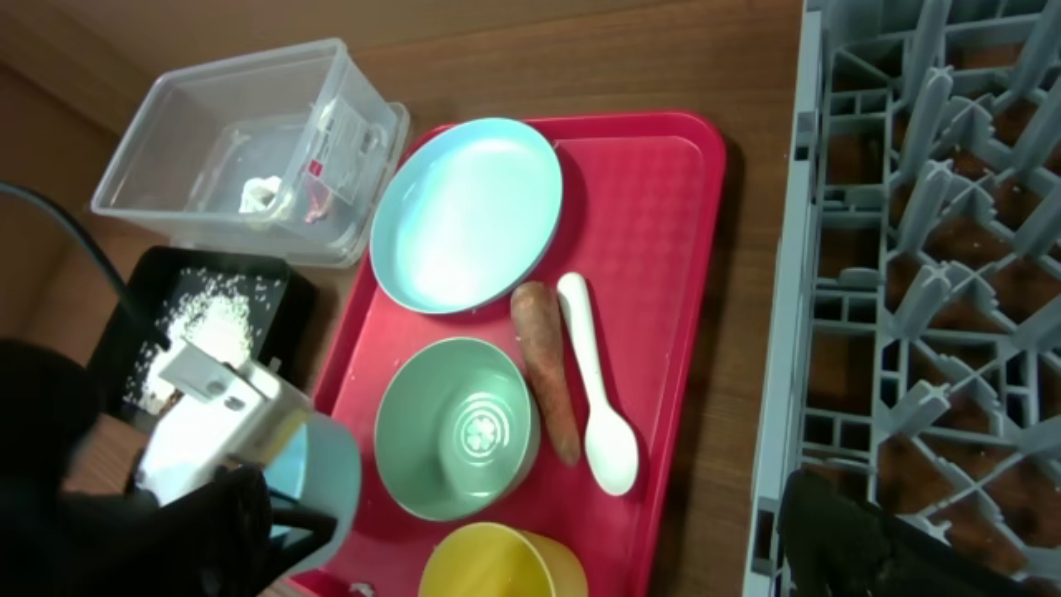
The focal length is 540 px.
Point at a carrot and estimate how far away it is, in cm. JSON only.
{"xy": [536, 307], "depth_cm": 37.4}
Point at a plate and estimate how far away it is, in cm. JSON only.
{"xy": [469, 204], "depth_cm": 47.4}
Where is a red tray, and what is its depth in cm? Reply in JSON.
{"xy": [642, 160], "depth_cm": 41.7}
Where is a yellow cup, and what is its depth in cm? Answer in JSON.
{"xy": [494, 561], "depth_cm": 30.9}
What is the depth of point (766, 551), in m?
0.216
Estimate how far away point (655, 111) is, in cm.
41.0
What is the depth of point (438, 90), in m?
0.557
